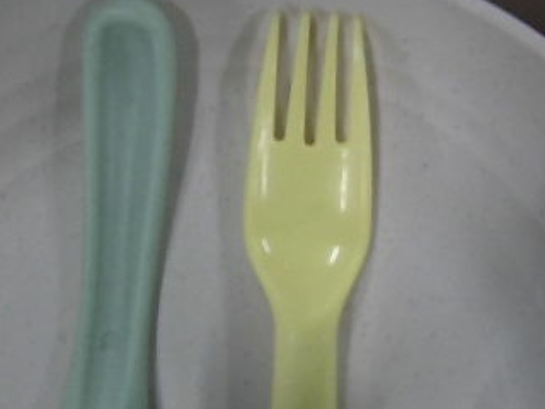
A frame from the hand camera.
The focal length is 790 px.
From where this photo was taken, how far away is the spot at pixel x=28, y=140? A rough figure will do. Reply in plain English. The image puts the spot at pixel x=28, y=140 at a depth of 16 cm.
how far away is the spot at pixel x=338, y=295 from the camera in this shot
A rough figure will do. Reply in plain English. From where the picture was taken, the spot at pixel x=338, y=295 is about 16 cm away.
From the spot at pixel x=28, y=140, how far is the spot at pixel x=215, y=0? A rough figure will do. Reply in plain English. Going straight from the spot at pixel x=28, y=140 to the spot at pixel x=215, y=0 covers 5 cm.
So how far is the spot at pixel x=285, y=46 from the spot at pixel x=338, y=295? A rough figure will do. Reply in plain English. The spot at pixel x=338, y=295 lies at a distance from the spot at pixel x=285, y=46 of about 5 cm.
